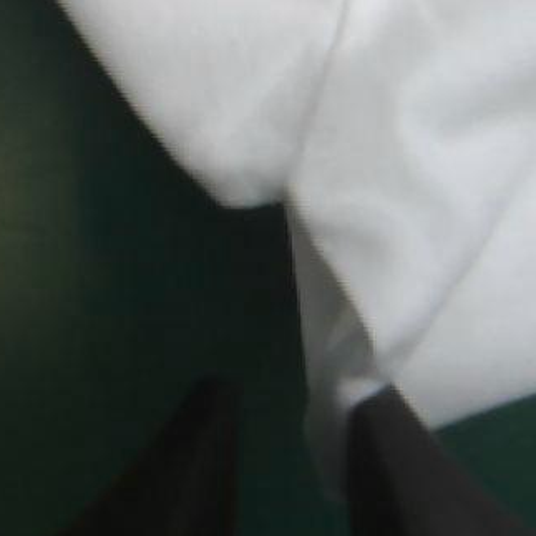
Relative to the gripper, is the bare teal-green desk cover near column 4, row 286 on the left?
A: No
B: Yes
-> B
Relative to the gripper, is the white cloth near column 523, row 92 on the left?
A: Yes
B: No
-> B
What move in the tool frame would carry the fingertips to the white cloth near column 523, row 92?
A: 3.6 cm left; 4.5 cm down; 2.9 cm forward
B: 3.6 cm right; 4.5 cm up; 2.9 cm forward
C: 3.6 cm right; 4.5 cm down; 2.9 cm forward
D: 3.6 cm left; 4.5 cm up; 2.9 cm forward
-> B
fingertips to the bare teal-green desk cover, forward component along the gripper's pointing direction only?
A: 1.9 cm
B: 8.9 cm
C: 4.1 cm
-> C
